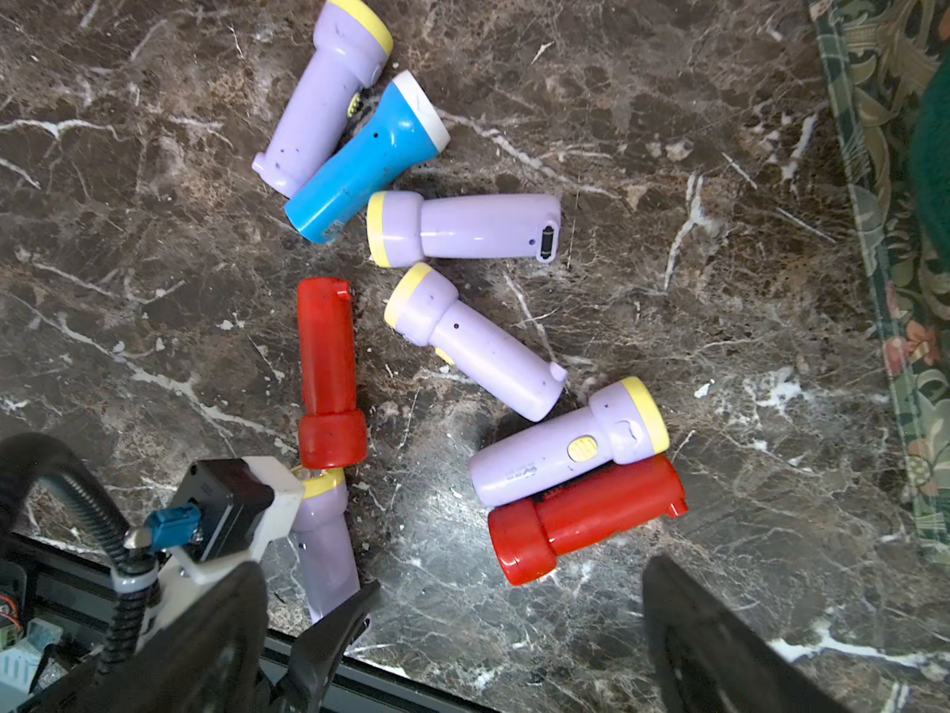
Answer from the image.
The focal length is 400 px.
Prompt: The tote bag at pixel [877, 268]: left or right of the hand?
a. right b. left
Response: a.

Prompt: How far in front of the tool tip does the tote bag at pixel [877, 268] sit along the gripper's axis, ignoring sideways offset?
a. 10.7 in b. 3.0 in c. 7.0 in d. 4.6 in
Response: c.

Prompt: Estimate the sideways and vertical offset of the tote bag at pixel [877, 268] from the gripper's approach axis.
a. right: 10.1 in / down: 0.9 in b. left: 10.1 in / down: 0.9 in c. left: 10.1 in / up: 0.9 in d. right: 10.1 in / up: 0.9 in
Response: d.

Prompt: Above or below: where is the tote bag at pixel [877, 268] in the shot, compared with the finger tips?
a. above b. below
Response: a.

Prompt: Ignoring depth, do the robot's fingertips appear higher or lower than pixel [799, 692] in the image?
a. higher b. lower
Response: a.

